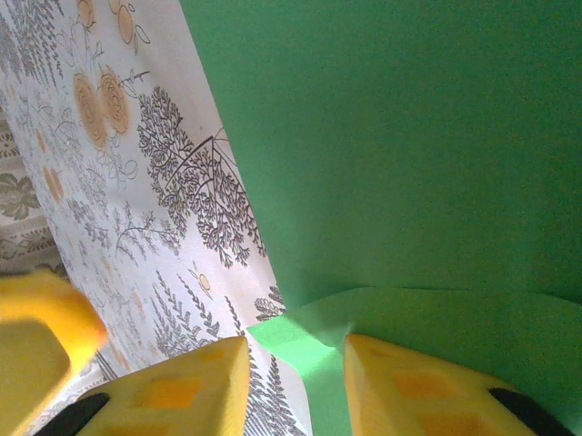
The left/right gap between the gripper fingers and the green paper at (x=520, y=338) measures 4 cm right.
